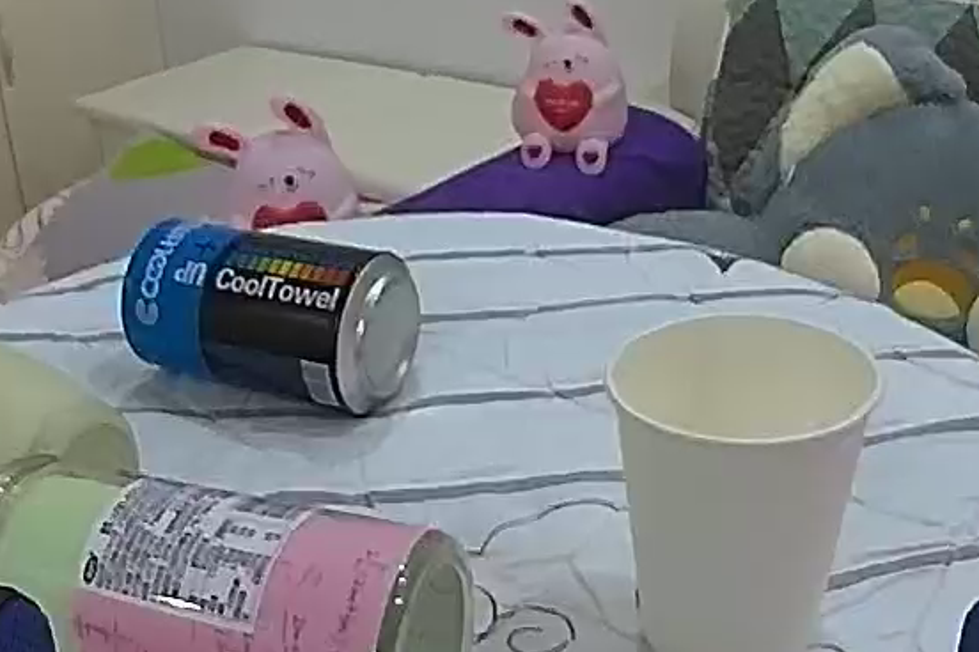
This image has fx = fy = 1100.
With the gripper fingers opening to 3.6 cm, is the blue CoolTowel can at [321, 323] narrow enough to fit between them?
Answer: no
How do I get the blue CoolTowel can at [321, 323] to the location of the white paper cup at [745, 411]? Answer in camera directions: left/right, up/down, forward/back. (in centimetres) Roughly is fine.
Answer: right 14, then down 2, then back 8
